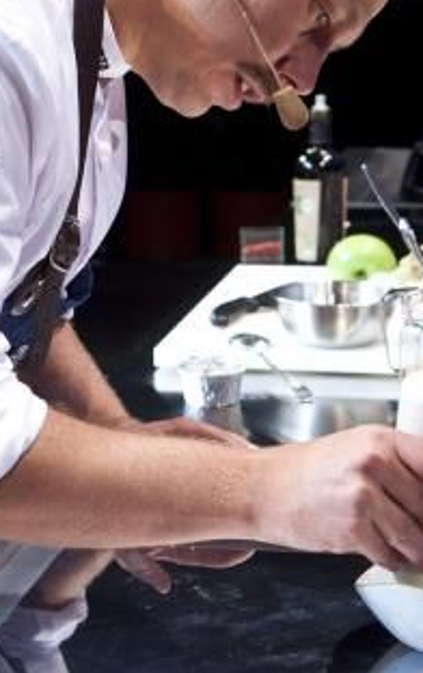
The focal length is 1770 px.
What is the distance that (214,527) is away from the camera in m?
1.40

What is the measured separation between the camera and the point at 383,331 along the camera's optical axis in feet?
7.70

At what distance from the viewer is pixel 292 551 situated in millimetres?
1701

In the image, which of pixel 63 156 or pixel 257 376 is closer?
pixel 63 156

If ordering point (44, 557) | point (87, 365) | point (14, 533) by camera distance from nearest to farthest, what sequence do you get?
point (14, 533) < point (44, 557) < point (87, 365)

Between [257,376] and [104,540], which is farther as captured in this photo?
[257,376]

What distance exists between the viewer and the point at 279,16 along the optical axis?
161cm

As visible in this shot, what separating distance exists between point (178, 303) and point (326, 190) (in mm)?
369

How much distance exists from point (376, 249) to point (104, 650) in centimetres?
137

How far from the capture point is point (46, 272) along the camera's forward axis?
5.45 feet

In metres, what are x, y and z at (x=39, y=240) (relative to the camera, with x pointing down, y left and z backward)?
(-0.09, 0.15, -1.59)

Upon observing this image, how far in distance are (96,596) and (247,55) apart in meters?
0.51

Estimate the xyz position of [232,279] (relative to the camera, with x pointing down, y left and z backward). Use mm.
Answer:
(-88, -32, -2750)

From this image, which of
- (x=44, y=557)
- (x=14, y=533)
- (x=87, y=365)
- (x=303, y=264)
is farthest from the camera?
(x=303, y=264)

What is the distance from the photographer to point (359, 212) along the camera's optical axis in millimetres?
3428

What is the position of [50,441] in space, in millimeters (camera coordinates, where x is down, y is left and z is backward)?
(79, 121, -1332)

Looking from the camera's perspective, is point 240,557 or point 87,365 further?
point 87,365

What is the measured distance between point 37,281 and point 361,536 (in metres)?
0.45

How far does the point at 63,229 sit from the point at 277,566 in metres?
0.37

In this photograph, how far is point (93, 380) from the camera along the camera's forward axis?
201 centimetres

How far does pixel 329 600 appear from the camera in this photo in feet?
5.16

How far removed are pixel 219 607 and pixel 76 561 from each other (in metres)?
0.17

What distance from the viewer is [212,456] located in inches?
54.8
